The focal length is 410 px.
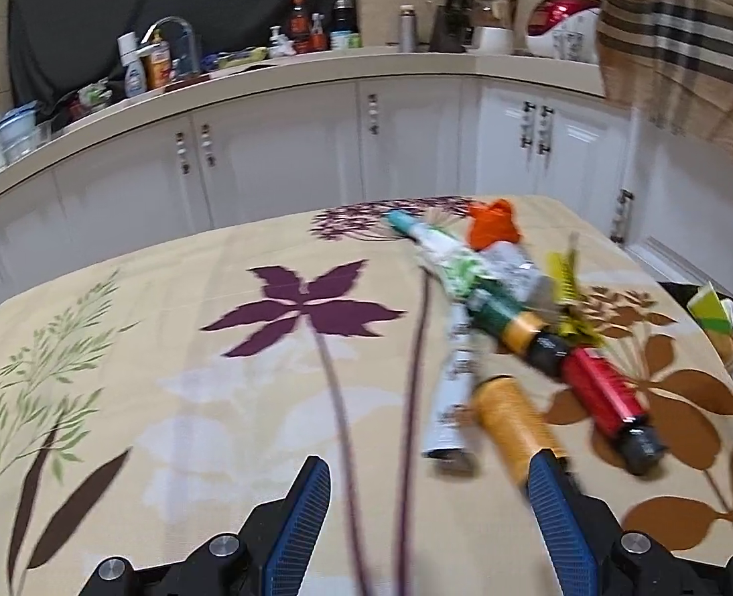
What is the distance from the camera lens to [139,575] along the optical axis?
0.065 m

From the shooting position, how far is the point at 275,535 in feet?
0.250

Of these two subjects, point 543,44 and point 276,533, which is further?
point 543,44

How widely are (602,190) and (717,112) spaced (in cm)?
34.8

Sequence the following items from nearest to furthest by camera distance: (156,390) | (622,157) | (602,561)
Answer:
1. (602,561)
2. (156,390)
3. (622,157)

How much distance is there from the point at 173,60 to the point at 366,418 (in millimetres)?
1647

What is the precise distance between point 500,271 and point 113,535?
0.266m

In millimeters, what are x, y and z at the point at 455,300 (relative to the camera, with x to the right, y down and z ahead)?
(55, 1, 252)

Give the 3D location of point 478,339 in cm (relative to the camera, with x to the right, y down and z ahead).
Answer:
(6.5, 2.4, 23.4)

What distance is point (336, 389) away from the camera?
212mm

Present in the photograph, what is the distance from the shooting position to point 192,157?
98.5cm

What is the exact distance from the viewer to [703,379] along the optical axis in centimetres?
18.0

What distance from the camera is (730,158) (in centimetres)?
34.2

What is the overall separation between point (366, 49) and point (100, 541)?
1672 mm

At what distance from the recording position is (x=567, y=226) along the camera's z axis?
0.353m

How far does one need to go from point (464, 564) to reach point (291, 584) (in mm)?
85

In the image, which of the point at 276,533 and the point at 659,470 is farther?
the point at 659,470

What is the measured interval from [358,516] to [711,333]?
0.587ft

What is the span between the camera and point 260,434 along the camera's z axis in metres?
0.192

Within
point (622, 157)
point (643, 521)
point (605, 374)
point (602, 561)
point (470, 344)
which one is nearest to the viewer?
point (602, 561)

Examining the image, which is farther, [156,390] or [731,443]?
[156,390]

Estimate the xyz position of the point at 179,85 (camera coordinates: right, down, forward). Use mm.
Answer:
(-540, -610, 963)

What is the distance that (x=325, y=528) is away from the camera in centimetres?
14.6
